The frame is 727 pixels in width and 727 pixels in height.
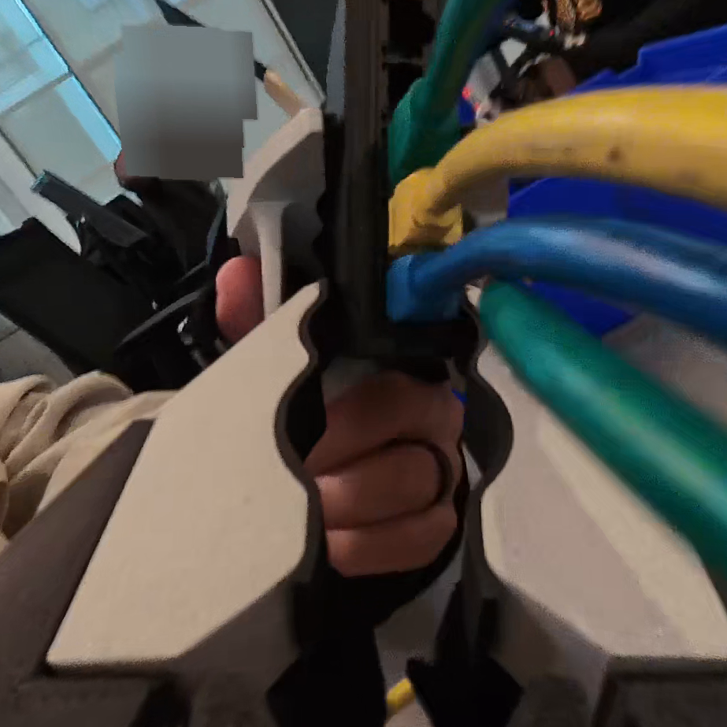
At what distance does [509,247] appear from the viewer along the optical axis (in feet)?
0.267

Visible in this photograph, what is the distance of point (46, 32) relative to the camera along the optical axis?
15.759ft

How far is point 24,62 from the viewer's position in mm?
4854

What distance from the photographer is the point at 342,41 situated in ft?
0.461

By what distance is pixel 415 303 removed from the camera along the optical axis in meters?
0.120

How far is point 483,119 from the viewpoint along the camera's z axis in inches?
37.43

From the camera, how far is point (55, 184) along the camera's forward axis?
182.4cm

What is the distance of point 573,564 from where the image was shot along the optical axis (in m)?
0.071
